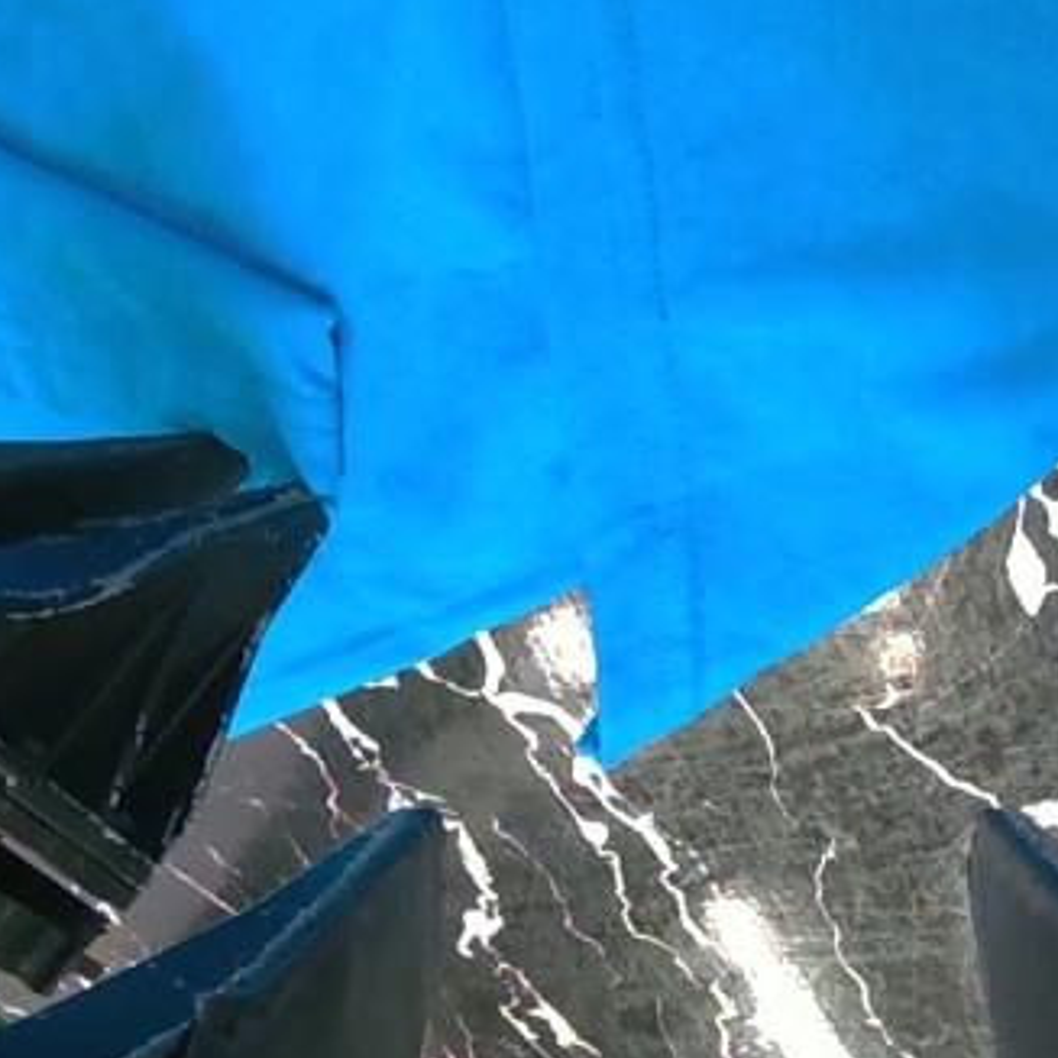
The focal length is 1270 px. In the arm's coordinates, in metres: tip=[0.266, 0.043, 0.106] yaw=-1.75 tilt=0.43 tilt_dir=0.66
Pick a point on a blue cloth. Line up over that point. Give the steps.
Blue cloth: pixel (674, 244)
Where the gripper would land: (871, 520)
Offset right in the picture ≈ -0.032 m
Offset up in the picture ≈ 0.044 m
Picture right, in the arm's axes = (cos(yaw), sin(yaw)) = (cos(-1.75), sin(-1.75)) = (-0.178, -0.984)
Picture up, in the arm's axes = (-sin(yaw), cos(yaw)) = (0.984, -0.178)
Move = offset right · picture right + offset up · picture up = -0.032 · (-0.178, -0.984) + 0.044 · (0.984, -0.178) = (0.049, 0.024) m
New position = tip + move = (0.266, 0.043) + (0.049, 0.024) = (0.315, 0.067) m
Length of the move = √(0.049² + 0.024²) = 0.055 m
Lined up already (within 0.02 m)? 0.055 ≥ 0.02, so no
